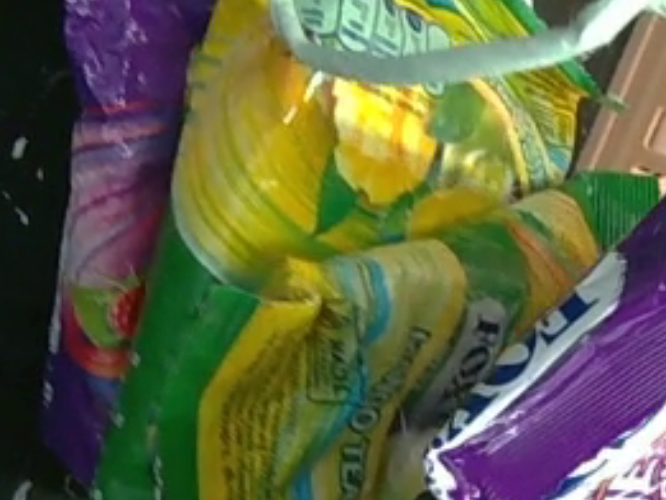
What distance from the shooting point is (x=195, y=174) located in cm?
17.0

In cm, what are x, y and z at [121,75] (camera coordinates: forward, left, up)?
(17.3, 3.3, 2.8)

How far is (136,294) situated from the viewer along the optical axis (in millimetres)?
181

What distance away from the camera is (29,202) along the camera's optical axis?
0.195m

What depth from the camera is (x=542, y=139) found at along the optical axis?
23.1 centimetres

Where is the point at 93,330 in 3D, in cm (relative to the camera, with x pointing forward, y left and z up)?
(18.3, 4.2, -1.5)

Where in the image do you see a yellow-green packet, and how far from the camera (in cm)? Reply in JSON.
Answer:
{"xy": [333, 289], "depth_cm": 16.0}

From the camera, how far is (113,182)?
0.175 metres

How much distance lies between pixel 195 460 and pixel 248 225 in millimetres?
39

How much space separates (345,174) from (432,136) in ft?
0.071

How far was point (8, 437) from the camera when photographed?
0.212 meters

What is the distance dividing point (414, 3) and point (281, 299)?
5.8cm

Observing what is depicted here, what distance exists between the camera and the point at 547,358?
0.133 m

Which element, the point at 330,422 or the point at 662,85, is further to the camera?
the point at 662,85

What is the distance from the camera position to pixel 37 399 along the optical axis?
213mm

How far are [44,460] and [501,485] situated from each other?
125 millimetres
